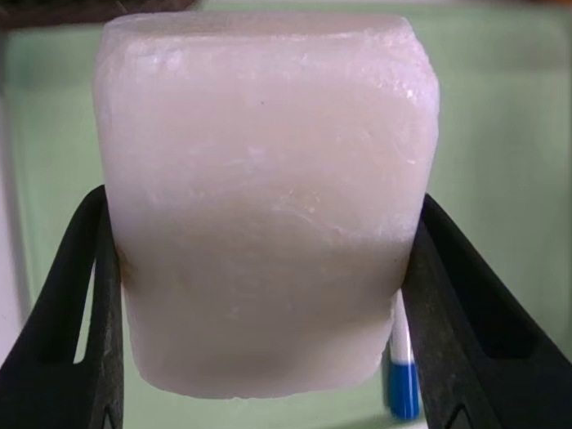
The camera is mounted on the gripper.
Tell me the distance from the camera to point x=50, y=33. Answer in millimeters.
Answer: About 257 millimetres from the camera.
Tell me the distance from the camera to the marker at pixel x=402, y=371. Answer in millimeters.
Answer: About 348 millimetres from the camera.
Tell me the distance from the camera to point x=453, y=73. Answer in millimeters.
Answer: About 366 millimetres from the camera.
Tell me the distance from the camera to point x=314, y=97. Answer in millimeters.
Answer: About 85 millimetres from the camera.
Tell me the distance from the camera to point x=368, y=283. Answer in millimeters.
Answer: About 104 millimetres from the camera.
